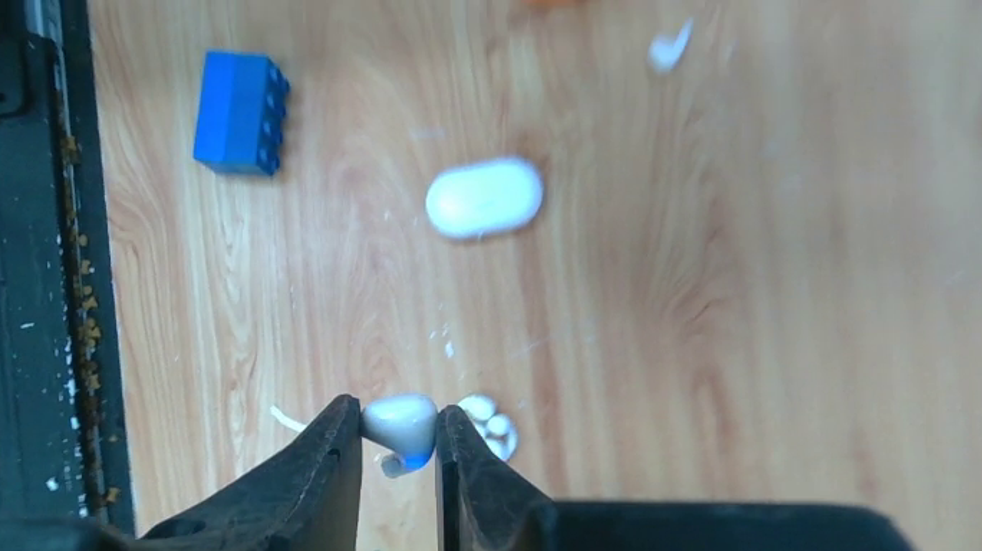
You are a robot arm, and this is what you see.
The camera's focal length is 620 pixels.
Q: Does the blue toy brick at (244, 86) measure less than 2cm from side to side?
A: No
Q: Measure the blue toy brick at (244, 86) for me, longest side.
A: 6.8cm
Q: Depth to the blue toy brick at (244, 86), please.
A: 35.7cm
